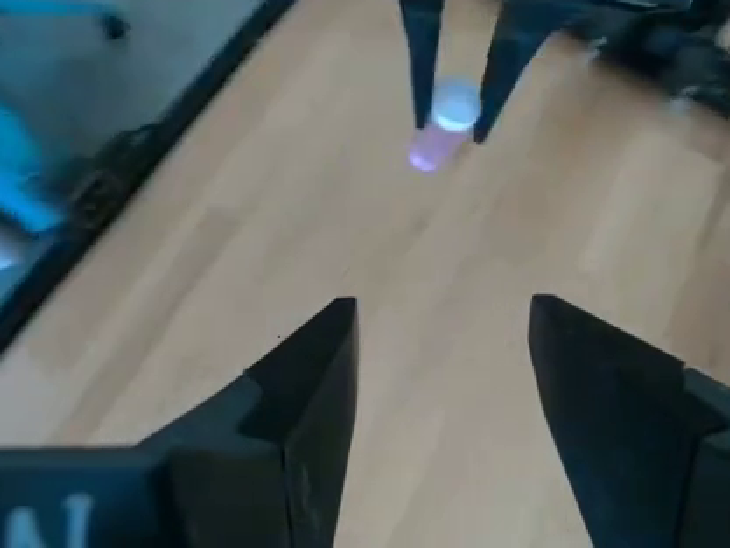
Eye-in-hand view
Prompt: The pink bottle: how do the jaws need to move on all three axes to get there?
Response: 2.1 cm to the right, 1.5 cm up, 18.7 cm forward

